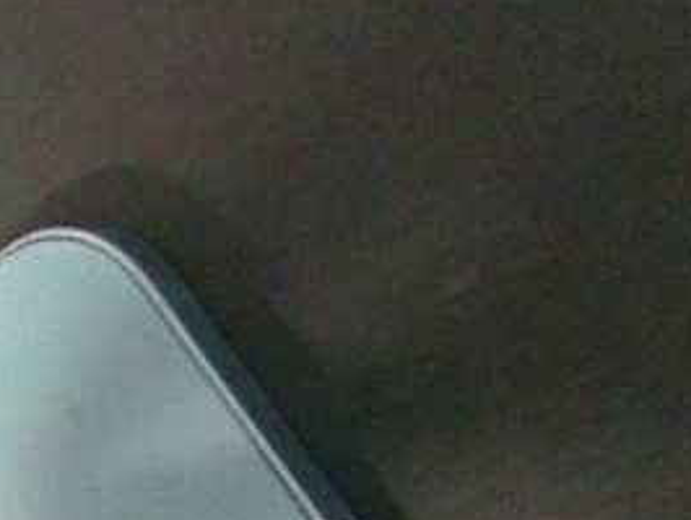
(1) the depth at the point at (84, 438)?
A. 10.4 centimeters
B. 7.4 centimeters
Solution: A
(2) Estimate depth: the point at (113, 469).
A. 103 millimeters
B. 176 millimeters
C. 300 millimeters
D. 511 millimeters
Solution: A
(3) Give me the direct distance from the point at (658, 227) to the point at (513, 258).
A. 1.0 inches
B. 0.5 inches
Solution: B
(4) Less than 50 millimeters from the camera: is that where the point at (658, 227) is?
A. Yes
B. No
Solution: B
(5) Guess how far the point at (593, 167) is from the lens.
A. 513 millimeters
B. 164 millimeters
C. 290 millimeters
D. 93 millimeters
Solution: D
